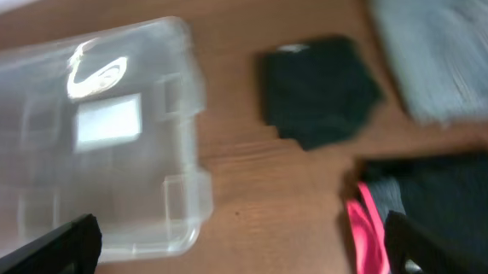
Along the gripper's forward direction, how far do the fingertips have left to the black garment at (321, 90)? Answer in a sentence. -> In the gripper's forward direction, the gap from the tips to the black garment at (321, 90) measures 31.0 cm.
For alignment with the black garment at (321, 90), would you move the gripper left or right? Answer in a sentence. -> Aligning the TCP with the black garment at (321, 90) requires a shift to the right.
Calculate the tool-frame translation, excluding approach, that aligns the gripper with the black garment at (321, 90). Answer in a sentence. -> To line the gripper up with the black garment at (321, 90) in its own frame, it should move 12.4 cm right and 4.2 cm down.
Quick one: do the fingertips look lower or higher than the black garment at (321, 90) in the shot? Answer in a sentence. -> The fingertips are lower in the shot.
